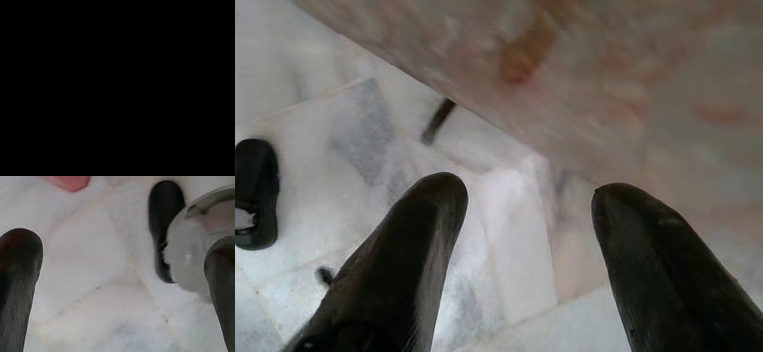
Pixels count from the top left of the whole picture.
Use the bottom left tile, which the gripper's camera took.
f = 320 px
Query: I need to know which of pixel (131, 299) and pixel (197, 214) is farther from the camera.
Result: pixel (131, 299)
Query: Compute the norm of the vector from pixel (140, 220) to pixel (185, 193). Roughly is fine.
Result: ~0.10 m
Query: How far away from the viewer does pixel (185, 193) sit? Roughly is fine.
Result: ~0.58 m
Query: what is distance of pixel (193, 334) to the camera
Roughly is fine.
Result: ~0.64 m
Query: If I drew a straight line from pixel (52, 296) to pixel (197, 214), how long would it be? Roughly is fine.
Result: ~0.42 m
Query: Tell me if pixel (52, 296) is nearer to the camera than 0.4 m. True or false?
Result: false
